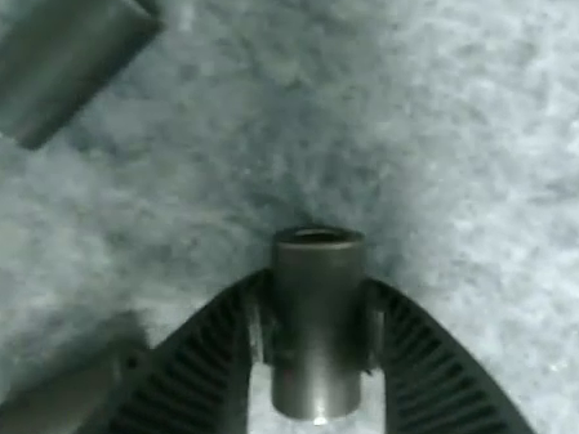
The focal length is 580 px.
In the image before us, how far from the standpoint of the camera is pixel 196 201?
11.5cm

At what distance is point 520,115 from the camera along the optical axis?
108 millimetres

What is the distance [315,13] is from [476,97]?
0.035 m

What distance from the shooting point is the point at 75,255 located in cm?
11.9

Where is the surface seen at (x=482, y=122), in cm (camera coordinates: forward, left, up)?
(10.9, -3.7, 1.8)

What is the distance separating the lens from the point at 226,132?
11.3cm

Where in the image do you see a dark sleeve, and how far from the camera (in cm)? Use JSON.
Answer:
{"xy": [316, 326], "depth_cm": 10.5}

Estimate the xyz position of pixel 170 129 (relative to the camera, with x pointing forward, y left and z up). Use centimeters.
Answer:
(11.4, 2.3, 1.7)

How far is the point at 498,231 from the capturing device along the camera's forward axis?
0.368 feet

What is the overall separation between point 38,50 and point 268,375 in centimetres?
7.3

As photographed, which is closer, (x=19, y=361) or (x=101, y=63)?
(x=101, y=63)

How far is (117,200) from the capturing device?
11.6 cm

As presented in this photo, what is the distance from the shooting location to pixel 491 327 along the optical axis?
115 millimetres

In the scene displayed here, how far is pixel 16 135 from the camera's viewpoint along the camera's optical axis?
0.343 ft

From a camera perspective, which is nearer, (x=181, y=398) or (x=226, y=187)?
(x=181, y=398)
